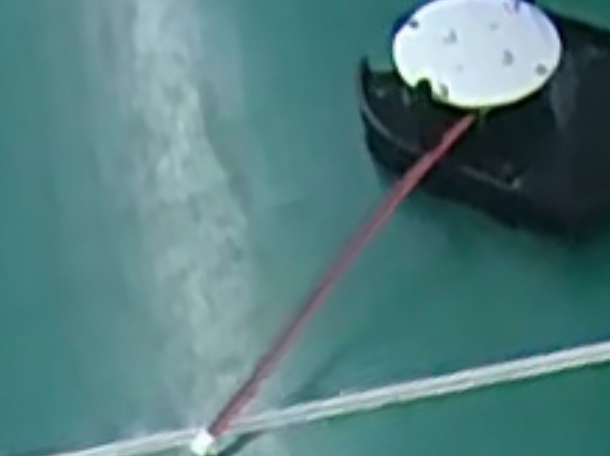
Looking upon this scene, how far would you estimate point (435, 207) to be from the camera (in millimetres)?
360

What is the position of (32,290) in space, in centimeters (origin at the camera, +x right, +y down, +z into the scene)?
(-6.0, 1.4, 36.2)

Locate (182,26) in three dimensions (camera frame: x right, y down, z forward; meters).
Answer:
(-0.031, -0.051, 0.408)

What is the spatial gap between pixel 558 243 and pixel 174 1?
4.86 inches

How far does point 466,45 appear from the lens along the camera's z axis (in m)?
0.373

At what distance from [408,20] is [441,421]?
0.101 m

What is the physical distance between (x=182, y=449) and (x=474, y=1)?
0.416 ft

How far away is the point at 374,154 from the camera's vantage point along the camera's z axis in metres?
0.369

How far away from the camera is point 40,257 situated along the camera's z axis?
0.370m

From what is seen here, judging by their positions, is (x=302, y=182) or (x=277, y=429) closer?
(x=277, y=429)

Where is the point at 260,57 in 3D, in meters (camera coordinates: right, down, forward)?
(-0.011, -0.042, 0.396)

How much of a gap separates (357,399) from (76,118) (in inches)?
4.27

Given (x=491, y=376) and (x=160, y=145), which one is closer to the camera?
(x=491, y=376)

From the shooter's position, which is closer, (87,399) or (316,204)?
(87,399)

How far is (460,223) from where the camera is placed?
0.361 meters

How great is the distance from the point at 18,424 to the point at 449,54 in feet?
0.421

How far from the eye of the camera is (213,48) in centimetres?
40.2

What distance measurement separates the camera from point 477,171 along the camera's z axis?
1.182 feet

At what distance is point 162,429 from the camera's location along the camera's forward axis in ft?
1.098

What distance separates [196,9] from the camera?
1.349ft
